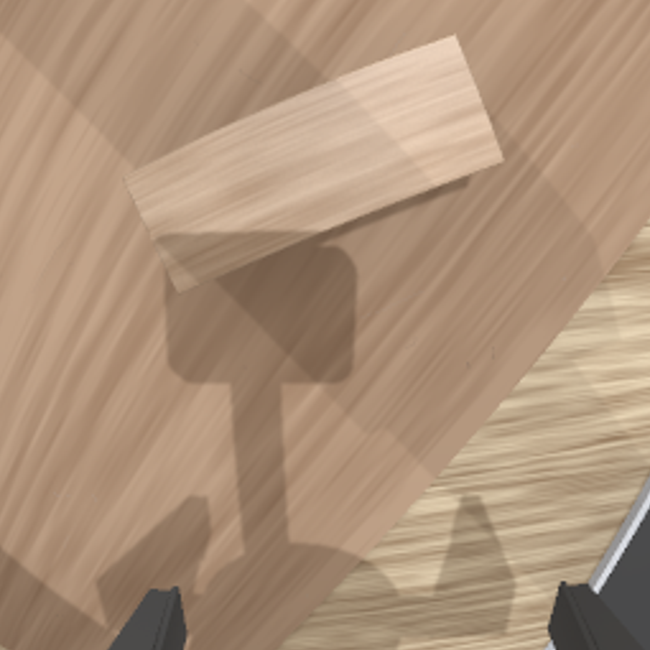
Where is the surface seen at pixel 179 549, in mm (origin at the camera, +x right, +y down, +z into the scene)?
(-53, 80, 218)

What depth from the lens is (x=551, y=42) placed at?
16.8 centimetres

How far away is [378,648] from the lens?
23.2 centimetres

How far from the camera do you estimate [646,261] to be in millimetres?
187

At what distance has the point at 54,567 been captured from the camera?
0.22 meters

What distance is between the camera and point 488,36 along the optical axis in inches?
6.62

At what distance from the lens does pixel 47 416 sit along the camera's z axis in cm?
20.3

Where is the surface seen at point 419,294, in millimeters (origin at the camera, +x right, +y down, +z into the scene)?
(28, -9, 190)

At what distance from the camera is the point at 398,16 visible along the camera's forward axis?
0.17 meters

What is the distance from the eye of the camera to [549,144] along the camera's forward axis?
17.7 centimetres

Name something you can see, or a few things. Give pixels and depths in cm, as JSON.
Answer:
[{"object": "block", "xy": [314, 161], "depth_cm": 14.7}]
